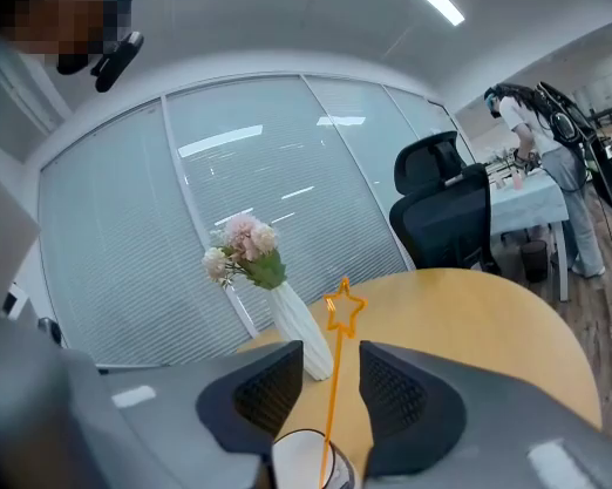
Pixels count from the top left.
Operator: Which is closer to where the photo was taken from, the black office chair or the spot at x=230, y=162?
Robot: The black office chair sits closer.
